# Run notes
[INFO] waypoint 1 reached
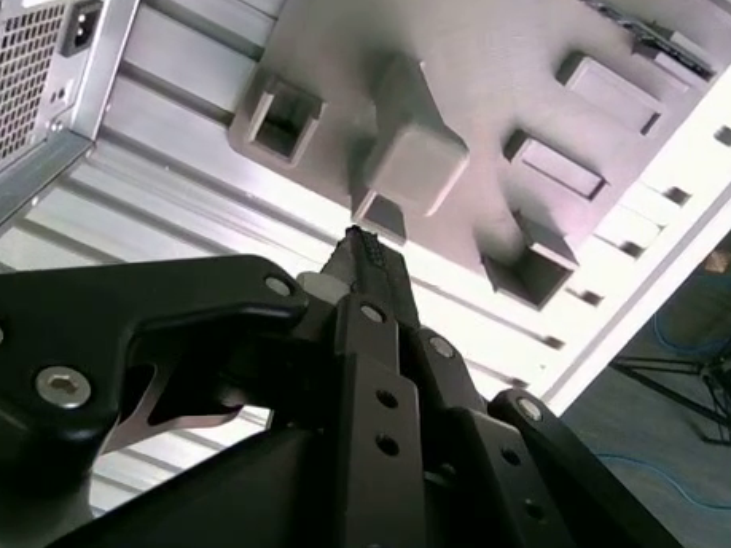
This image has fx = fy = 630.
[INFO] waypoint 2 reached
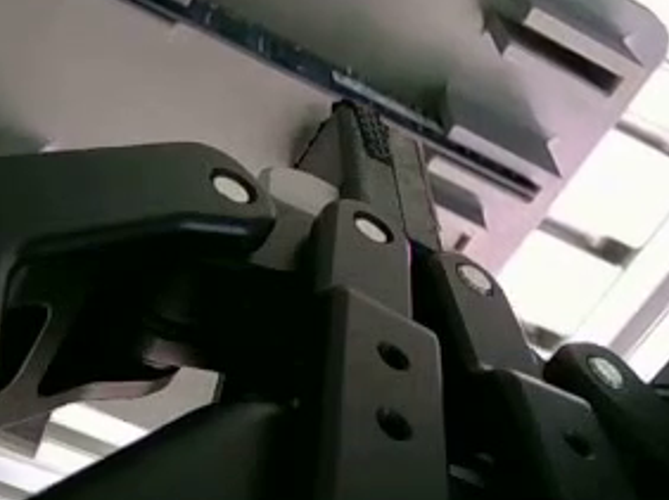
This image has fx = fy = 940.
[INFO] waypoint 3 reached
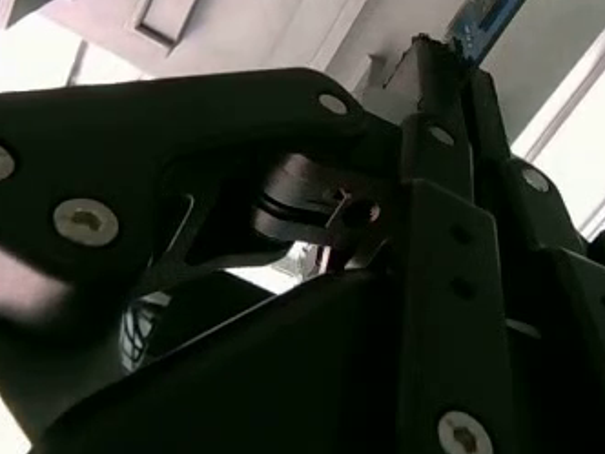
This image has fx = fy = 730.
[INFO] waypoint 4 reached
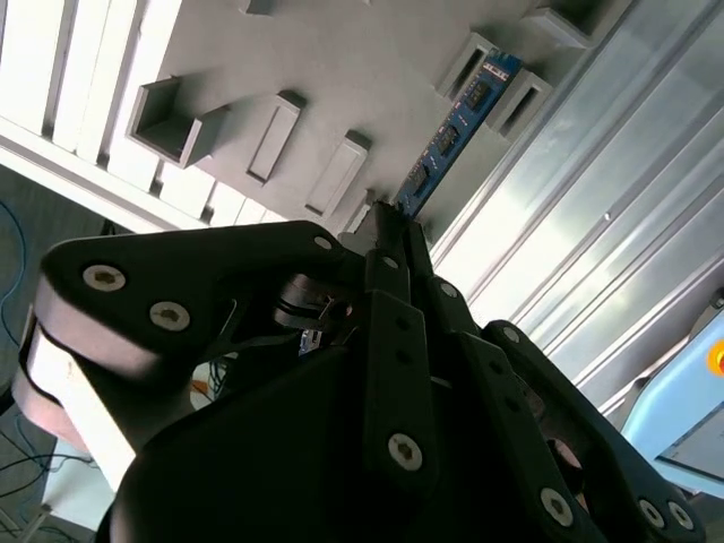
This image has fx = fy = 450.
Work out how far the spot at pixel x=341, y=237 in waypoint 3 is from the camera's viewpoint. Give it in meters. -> 0.114
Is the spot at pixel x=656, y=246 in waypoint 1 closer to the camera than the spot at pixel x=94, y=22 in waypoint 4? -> No
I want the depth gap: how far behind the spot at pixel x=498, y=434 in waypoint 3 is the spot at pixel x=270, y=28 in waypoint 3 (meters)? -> 0.172
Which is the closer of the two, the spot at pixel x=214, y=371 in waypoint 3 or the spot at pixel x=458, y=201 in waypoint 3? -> spot at pixel x=214, y=371 in waypoint 3
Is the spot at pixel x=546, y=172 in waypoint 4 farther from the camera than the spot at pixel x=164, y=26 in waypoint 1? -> No
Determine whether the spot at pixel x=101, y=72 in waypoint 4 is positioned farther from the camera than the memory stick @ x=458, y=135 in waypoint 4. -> Yes
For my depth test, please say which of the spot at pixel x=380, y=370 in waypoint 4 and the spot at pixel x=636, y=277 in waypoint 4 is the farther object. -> spot at pixel x=636, y=277 in waypoint 4
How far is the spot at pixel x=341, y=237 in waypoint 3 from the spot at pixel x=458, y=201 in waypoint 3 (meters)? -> 0.020
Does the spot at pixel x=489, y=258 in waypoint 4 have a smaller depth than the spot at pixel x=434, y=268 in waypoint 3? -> No
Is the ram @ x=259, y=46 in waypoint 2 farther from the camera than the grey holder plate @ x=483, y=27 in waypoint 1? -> No
